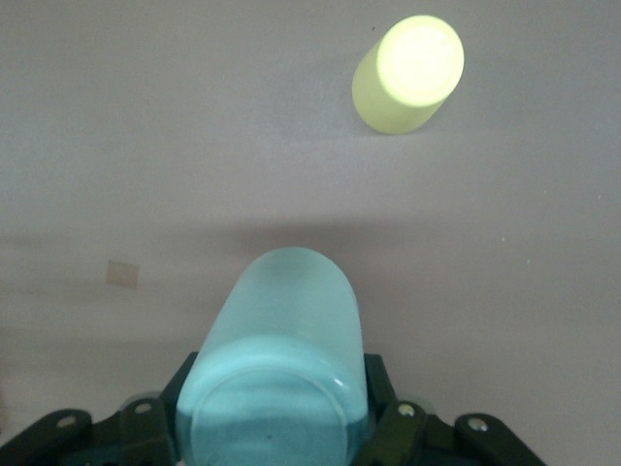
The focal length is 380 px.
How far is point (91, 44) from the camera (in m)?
0.318
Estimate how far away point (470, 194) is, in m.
0.334
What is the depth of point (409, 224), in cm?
33.9
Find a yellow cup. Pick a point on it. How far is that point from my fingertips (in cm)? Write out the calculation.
Where the fingertips would meet: at (288, 371), depth ≈ 16.4 cm
Yellow cup: at (410, 72), depth ≈ 24.1 cm
Forward = object depth - fingertip depth = 24.1 - 16.4 = 7.7 cm
Right of the fingertips ≈ 7.4 cm
Down from the fingertips ≈ -16.4 cm
Straight-line distance = √(forward² + right² + down²) = √(7.7² + 7.4² + (-16.4)²) = 19.6 cm
